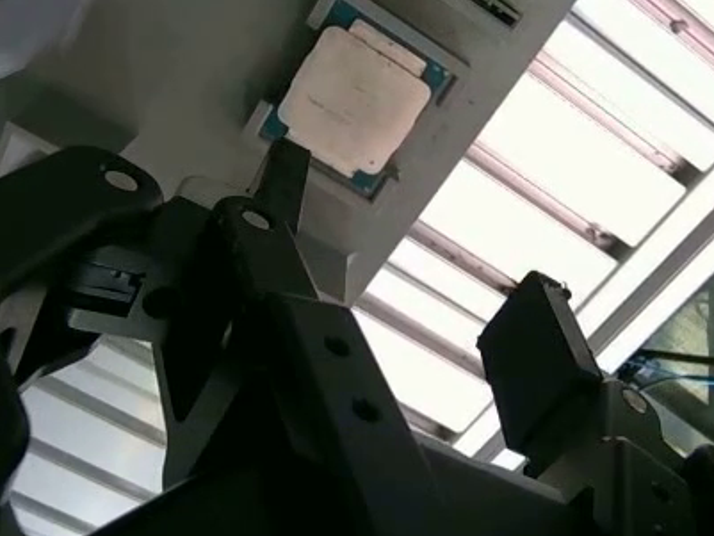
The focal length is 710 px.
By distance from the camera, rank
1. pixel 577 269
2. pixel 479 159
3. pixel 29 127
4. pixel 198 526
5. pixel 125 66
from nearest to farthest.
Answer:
pixel 198 526
pixel 29 127
pixel 125 66
pixel 479 159
pixel 577 269

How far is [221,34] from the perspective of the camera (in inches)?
9.78

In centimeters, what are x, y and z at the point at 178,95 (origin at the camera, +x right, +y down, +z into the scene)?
(-6.5, -6.3, 25.8)

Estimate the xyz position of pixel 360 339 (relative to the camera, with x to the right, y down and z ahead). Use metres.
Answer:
(0.001, 0.009, 0.093)

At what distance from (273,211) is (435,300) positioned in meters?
0.189

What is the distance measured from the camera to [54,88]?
25.8 cm

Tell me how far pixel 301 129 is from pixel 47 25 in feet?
0.286

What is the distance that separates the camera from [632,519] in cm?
8.4

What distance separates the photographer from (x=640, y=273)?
29.7cm

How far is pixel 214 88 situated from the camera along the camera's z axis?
0.257 meters

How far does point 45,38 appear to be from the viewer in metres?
0.227

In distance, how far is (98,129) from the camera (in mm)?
259

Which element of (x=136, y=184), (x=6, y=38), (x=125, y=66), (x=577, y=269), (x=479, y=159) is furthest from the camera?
(x=577, y=269)

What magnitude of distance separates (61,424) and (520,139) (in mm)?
250

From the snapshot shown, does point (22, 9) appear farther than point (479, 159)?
No

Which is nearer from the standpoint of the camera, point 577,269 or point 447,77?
point 447,77

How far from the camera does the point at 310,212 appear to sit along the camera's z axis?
27.9 cm

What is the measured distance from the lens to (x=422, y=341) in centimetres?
31.6

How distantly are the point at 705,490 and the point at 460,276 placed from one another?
0.195 meters

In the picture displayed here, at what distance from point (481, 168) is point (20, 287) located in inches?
8.53

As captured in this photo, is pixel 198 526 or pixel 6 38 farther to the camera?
pixel 6 38

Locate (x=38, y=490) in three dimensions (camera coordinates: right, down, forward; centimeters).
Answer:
(-16.3, 11.4, 36.0)

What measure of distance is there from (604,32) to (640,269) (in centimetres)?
10.0
